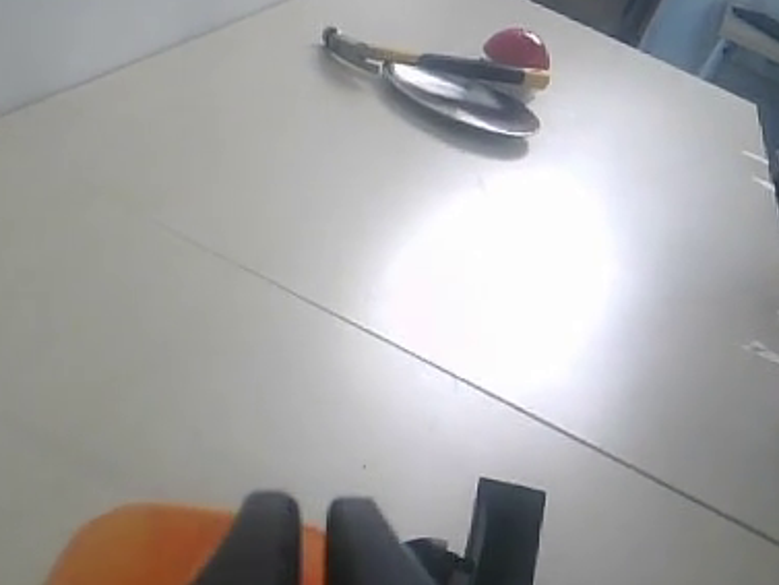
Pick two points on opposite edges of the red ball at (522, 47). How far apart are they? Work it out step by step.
Actual span ≈ 7.4 cm
Edge pixels: (486, 43), (546, 51)
Apparent span = sqrt((546 - 486)^2 + (51 - 43)^2) = 61 px
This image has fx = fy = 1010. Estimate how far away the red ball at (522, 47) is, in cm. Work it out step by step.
Distance = focal length * actual span / apparent span = 1010 * 7.4 / 61 = 122.5 cm
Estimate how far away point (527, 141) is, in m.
1.162
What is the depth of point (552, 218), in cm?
100.3
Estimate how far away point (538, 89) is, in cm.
125.0
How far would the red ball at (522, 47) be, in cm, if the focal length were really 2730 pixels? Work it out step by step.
Distance = focal length * actual span / apparent span = 2730 * 7.4 / 61 = 331.2 cm
